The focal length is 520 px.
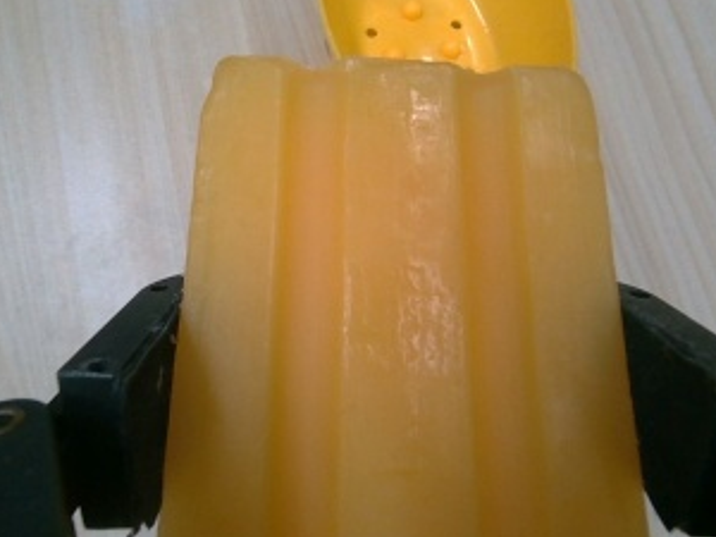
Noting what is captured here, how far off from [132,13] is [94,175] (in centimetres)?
7.5

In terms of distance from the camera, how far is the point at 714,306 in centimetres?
20.2

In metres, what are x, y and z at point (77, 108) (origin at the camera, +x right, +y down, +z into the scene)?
(-0.113, -0.064, 0.203)

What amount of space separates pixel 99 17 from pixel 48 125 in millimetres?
52

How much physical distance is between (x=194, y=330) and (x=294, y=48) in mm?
172

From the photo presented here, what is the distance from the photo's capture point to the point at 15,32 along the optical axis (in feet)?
0.68

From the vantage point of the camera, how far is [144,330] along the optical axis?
0.07m

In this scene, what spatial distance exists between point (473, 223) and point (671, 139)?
0.18 metres

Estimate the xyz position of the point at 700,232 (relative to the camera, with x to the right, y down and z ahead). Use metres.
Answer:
(0.135, -0.014, 0.209)

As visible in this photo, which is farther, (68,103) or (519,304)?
(68,103)

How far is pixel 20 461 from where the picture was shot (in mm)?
53

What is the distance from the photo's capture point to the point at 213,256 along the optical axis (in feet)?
0.25

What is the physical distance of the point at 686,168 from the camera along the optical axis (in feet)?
0.70

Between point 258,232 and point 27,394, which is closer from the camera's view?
point 258,232

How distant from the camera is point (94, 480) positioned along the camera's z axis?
0.07 m

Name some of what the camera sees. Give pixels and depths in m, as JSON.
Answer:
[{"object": "ridged orange block", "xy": [394, 325], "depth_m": 0.075}]

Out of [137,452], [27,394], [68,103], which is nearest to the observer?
[137,452]

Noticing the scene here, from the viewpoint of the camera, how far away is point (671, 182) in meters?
0.21
